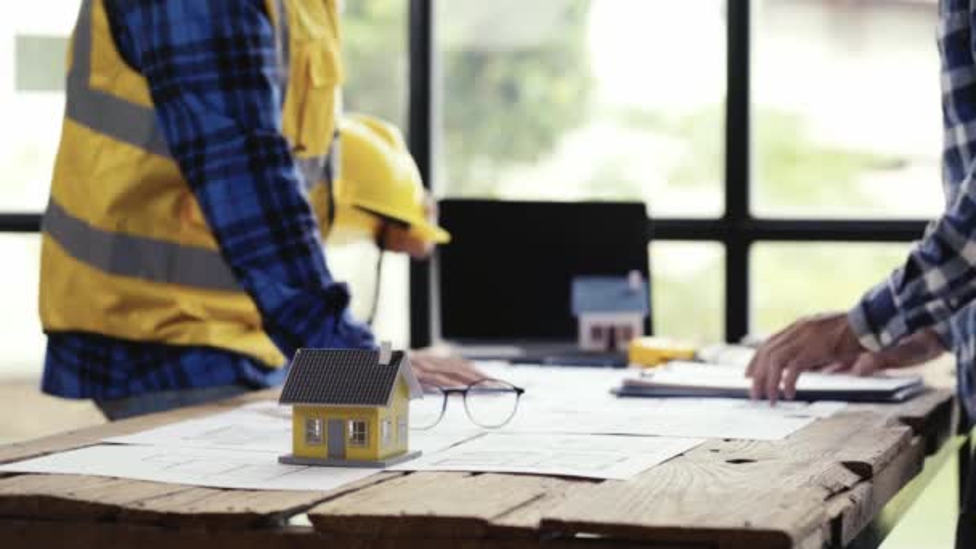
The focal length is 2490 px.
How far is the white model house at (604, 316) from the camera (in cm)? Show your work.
Edge pixels: (608, 276), (608, 350)
Actual size ≈ 10.0 cm
Size in pixels = 350 - 276 = 74 px
Distance = focal length * actual size / size in pixels = 2490 * 10.0 / 74 = 336.5 cm
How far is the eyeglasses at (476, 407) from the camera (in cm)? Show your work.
Edge pixels: (411, 405), (519, 404)
Actual size ≈ 10.9 cm
Size in pixels = sqrt((519 - 411)^2 + (405 - 404)^2) = 108 px
Distance = focal length * actual size / size in pixels = 2490 * 10.9 / 108 = 251.3 cm
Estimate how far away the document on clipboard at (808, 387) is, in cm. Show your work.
Edge pixels: (622, 379), (926, 385)
Actual size ≈ 32.6 cm
Size in pixels = sqrt((926 - 622)^2 + (385 - 379)^2) = 304 px
Distance = focal length * actual size / size in pixels = 2490 * 32.6 / 304 = 267.0 cm
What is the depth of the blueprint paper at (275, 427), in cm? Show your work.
Edge pixels: (108, 439), (483, 432)
Actual size ≈ 34.6 cm
Size in pixels = sqrt((483 - 108)^2 + (439 - 432)^2) = 375 px
Distance = focal length * actual size / size in pixels = 2490 * 34.6 / 375 = 229.7 cm
